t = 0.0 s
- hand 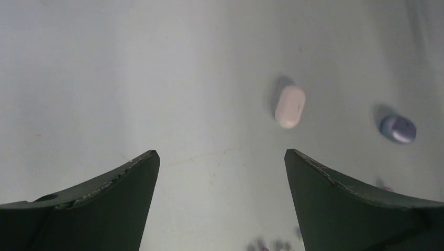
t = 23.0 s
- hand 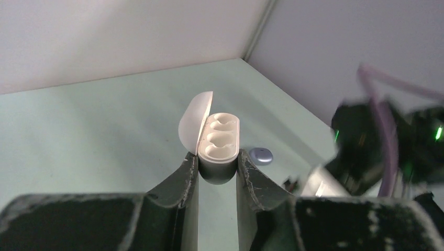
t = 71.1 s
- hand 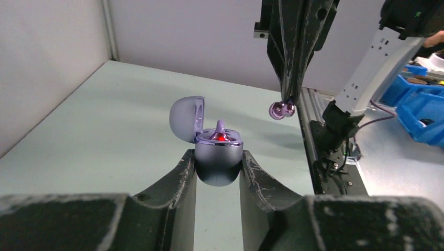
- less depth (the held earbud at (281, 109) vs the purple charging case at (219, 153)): The purple charging case.
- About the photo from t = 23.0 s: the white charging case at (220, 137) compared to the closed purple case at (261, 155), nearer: The white charging case.
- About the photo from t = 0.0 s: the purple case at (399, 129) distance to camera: 38.7 cm.
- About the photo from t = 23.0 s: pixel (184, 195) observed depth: 7.6 cm.
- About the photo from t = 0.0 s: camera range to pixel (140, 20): 30.8 cm.
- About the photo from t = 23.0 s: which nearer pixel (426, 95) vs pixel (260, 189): Pixel (260, 189).
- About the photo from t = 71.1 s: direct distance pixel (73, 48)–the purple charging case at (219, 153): 73.2 cm.
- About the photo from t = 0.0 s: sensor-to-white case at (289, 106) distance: 33.8 cm.
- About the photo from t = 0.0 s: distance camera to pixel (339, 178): 9.6 cm.
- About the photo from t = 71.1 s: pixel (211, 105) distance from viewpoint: 72.8 cm.
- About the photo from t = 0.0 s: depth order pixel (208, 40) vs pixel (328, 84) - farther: Pixel (328, 84).
